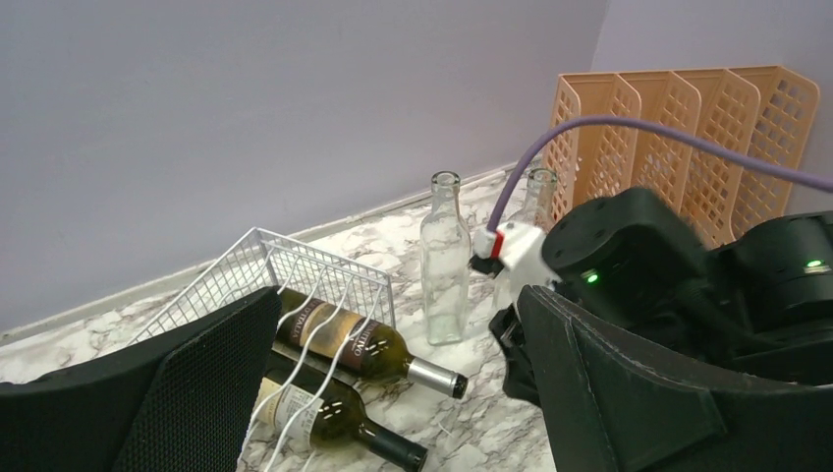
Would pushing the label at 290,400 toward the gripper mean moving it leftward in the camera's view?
no

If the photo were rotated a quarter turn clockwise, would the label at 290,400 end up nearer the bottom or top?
top

